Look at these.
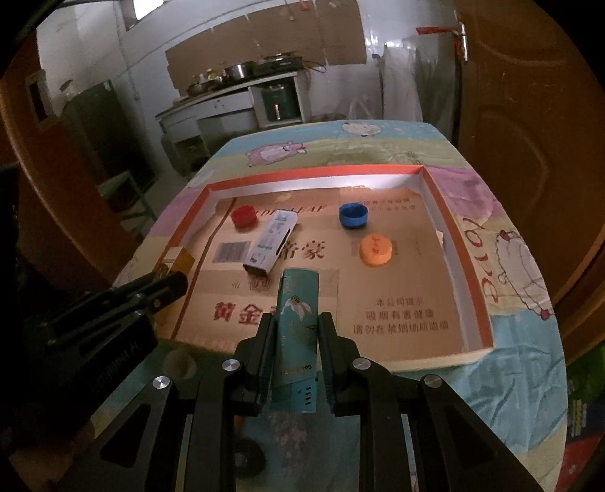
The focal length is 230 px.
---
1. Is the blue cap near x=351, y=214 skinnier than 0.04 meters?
Yes.
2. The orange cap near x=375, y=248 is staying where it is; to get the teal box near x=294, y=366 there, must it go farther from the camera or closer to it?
Farther.
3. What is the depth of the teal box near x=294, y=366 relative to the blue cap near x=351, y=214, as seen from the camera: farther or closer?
Closer.
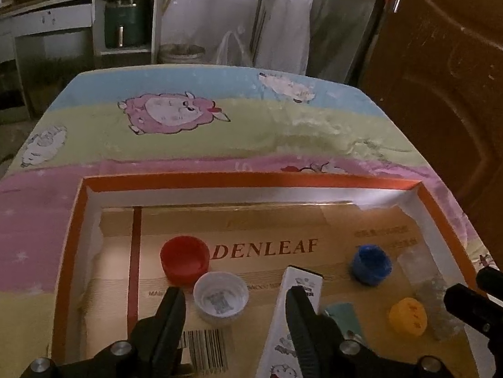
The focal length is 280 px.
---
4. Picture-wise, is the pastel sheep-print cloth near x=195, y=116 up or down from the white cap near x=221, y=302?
Up.
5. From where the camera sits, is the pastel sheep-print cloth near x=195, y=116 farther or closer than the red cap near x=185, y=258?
Farther.
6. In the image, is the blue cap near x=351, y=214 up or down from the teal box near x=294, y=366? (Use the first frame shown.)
Up.
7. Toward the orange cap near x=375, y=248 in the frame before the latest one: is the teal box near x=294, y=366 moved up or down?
Up.
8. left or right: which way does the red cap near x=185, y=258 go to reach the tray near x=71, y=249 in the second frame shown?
Left.
